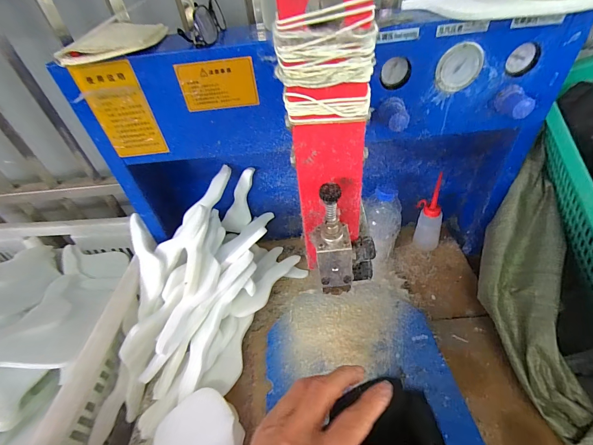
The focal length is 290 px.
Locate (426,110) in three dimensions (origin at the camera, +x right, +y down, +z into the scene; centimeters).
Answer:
(18.6, -16.1, 41.9)

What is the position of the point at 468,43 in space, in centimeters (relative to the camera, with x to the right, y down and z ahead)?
(21.4, -22.3, 36.4)

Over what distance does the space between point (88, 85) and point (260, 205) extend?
1.223ft

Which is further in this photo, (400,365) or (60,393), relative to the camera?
(400,365)

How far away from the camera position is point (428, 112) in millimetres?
422

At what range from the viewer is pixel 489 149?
57.2cm

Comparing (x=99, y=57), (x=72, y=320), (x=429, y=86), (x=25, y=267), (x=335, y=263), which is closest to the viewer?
(x=335, y=263)

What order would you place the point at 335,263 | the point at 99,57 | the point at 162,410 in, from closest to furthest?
the point at 335,263, the point at 99,57, the point at 162,410

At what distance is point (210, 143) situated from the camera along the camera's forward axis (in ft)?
1.468

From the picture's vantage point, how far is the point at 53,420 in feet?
1.225

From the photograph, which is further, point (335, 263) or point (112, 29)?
point (112, 29)

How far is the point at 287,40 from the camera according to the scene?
0.186m

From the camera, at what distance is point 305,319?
1.845 feet

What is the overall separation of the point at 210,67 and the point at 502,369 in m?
0.631

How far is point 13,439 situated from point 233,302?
1.162ft

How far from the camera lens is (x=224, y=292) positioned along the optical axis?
0.511 m

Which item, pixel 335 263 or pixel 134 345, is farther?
pixel 134 345

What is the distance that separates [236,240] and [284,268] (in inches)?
4.72

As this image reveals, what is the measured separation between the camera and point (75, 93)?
1.264ft

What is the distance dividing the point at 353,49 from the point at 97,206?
78.1cm

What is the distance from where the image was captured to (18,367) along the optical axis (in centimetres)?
43.4

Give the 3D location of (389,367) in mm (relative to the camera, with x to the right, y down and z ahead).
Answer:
(153, 240, 483)

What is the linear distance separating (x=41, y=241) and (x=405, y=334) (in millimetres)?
819
